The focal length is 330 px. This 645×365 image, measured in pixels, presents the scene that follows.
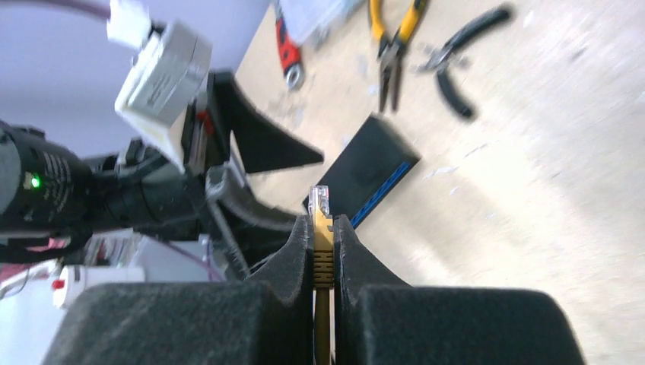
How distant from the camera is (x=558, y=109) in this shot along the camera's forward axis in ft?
0.82

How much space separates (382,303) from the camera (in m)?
0.03

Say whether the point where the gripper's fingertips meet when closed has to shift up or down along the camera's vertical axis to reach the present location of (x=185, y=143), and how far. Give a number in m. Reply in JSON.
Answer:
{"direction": "up", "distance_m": 0.052}

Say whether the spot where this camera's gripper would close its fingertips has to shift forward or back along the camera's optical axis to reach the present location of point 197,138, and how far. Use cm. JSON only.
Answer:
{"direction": "forward", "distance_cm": 6.2}

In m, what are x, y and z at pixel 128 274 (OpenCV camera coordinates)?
(-0.486, 0.211, 0.793)

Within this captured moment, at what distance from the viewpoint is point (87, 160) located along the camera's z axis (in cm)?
22.2

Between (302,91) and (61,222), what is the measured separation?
0.35m

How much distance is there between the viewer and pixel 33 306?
2243mm

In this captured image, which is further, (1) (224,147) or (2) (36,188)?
(1) (224,147)

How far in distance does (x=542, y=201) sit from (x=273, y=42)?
0.47m

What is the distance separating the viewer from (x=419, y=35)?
1.138ft

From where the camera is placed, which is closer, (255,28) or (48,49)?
(48,49)

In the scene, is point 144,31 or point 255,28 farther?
point 255,28

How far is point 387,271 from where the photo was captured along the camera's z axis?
0.09 metres

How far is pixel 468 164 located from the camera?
0.966 feet

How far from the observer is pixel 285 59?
0.49 meters

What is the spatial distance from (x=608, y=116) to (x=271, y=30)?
493mm

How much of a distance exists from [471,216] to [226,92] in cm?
22.9

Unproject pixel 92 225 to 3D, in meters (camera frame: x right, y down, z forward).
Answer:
(-0.159, 0.026, 0.219)

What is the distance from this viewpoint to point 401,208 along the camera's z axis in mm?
338

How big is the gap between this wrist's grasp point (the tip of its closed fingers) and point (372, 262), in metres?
0.06

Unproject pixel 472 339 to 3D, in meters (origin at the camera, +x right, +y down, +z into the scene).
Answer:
(0.013, 0.014, 0.030)

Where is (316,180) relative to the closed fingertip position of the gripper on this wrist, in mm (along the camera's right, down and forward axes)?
(-14, -34, 285)

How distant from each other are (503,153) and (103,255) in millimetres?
1488

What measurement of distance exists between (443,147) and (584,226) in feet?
0.42

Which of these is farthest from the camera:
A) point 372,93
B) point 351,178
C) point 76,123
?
point 76,123

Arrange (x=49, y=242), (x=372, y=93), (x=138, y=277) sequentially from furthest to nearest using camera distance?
(x=138, y=277) > (x=372, y=93) > (x=49, y=242)
